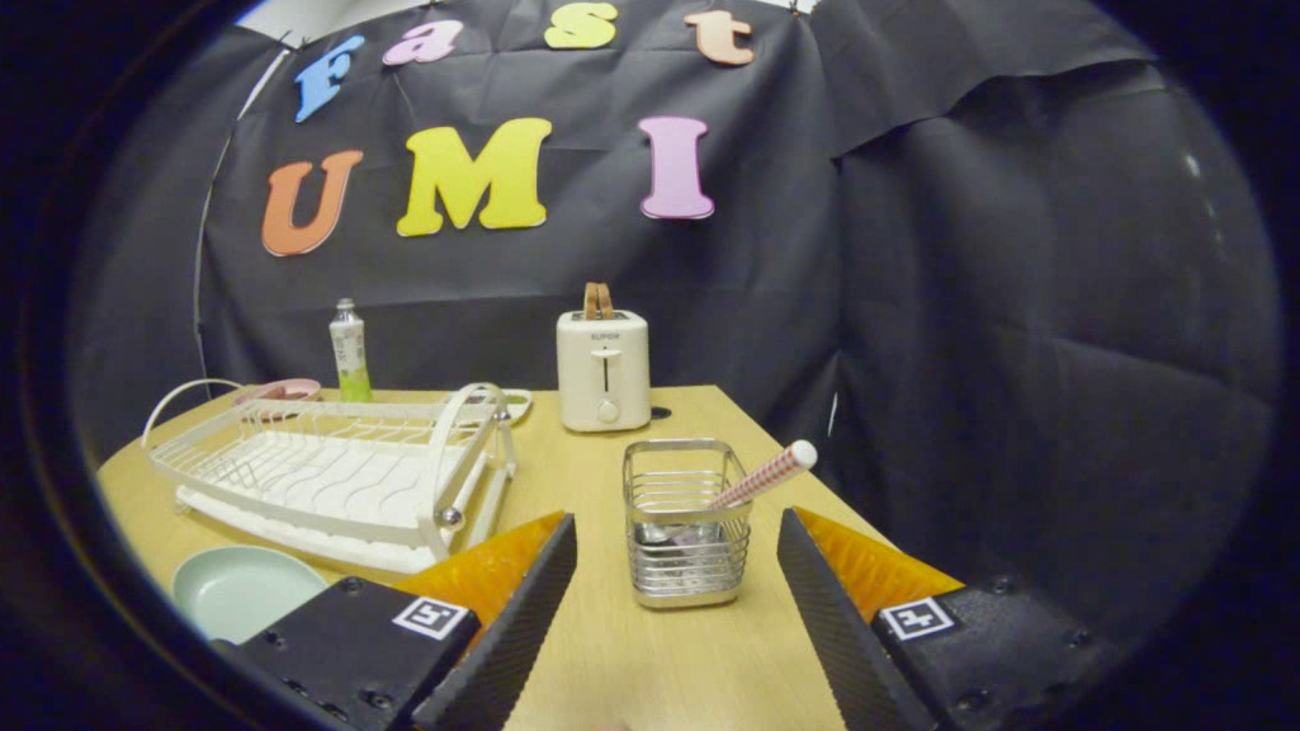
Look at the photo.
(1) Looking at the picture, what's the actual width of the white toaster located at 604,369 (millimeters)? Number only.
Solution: 121
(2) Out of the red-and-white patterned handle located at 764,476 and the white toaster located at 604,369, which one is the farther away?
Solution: white toaster
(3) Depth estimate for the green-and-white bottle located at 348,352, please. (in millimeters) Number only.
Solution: 505
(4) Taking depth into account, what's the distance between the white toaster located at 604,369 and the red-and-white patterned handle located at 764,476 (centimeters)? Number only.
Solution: 37
